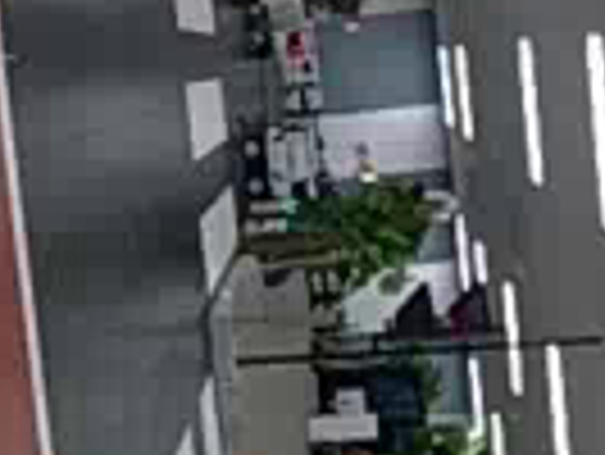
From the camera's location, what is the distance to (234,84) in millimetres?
9430

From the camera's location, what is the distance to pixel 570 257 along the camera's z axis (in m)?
7.995

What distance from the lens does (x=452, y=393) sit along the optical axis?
494.95 inches

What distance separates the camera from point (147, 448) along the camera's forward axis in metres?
4.875

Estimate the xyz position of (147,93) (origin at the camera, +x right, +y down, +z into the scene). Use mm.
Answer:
(-904, -777, 5618)

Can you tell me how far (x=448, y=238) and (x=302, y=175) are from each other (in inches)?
88.66

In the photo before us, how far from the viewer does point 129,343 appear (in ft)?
15.479

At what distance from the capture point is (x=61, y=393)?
11.967 feet

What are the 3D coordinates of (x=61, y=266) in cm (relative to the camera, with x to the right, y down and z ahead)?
(-93.5, 14.8, 376.7)

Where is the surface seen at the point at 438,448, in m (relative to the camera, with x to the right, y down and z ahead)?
(1.575, 2.605, 12.432)

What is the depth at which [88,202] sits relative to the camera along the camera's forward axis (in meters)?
4.215

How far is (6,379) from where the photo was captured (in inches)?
125.90

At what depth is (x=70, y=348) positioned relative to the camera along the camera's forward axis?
3812 millimetres
